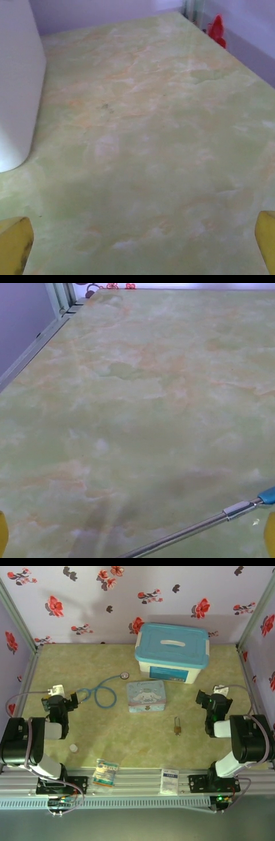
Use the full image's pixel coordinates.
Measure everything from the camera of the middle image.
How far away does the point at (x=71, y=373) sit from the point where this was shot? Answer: About 11.1 in from the camera.
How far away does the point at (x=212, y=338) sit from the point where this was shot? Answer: About 11.9 in from the camera.
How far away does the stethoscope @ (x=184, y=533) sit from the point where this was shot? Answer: About 6.1 in from the camera.
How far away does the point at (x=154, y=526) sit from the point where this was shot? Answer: About 6.2 in from the camera.
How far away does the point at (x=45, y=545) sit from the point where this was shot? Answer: About 6.2 in from the camera.
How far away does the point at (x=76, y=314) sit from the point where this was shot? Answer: About 15.1 in from the camera.
